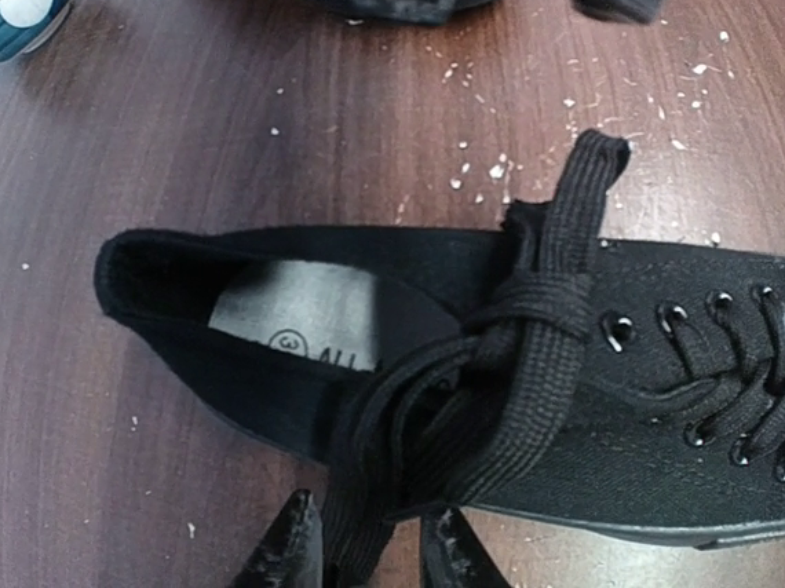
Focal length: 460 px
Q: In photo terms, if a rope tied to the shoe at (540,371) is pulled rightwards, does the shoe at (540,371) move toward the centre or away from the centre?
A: Away from the centre.
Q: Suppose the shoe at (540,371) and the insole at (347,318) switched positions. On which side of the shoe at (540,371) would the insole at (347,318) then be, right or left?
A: Right.
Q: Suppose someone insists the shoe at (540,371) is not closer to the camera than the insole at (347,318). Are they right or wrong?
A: Wrong.
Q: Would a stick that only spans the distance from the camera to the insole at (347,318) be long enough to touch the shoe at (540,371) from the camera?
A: Yes.
